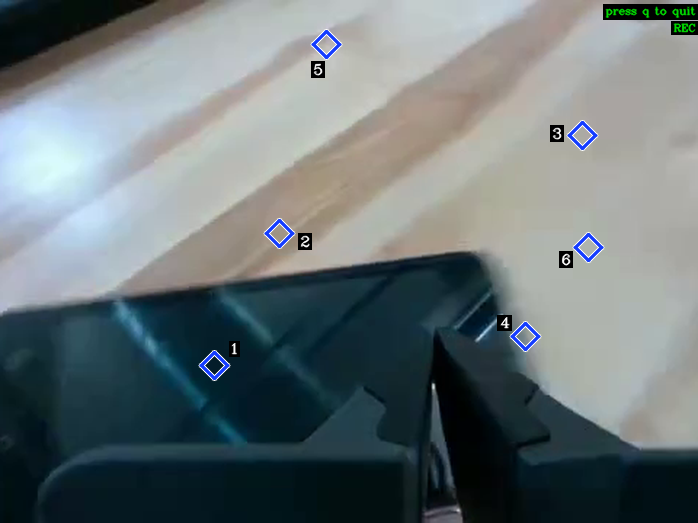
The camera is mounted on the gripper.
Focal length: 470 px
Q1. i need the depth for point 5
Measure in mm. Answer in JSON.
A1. {"result_mm": 232}

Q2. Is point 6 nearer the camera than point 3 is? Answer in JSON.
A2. {"result": true}

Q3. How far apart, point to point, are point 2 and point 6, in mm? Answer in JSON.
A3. {"result_mm": 122}

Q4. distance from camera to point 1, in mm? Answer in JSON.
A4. {"result_mm": 147}

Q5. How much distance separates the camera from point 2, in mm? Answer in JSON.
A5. {"result_mm": 179}

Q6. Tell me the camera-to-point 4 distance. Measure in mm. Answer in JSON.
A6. {"result_mm": 163}

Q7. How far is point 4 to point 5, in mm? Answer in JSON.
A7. {"result_mm": 168}

